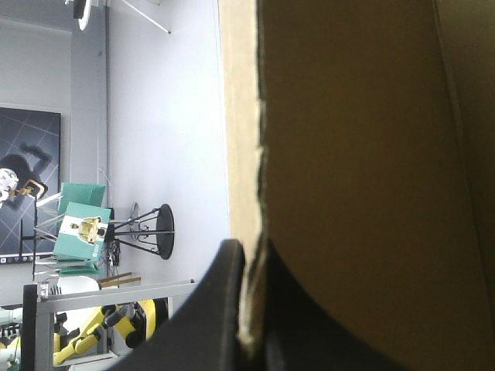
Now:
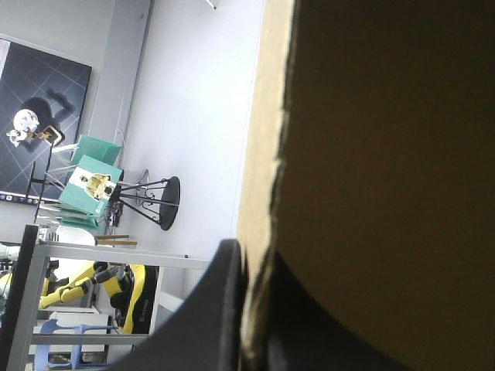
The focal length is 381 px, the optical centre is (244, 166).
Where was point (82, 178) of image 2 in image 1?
[72, 225]
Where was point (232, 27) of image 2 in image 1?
[190, 48]
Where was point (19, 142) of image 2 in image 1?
[2, 202]
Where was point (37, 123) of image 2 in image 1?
[16, 180]
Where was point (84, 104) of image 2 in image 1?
[60, 151]
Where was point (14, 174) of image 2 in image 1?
[3, 235]
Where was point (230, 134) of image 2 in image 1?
[210, 152]
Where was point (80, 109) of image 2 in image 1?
[57, 157]
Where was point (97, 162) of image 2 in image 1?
[85, 206]
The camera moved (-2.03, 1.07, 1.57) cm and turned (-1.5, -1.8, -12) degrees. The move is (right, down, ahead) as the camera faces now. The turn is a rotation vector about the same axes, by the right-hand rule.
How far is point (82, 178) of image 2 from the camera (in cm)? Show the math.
In image 1: (72, 225)
Lens distortion: small
Without the rotation = (72, 225) rotated by (1.5, 1.8, 12) degrees = (79, 179)
Disparity in x = 79 − 82 = -3 px, too small to triangulate
Depth by eye ≈ 302.8 cm
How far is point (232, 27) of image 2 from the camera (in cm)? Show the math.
In image 1: (190, 48)
Lens distortion: small
Without the rotation = (190, 48) rotated by (1.5, 1.8, 12) degrees = (229, 30)
Disparity in x = 229 − 232 = -3 px, too small to triangulate
Depth by eye ≈ 273.0 cm
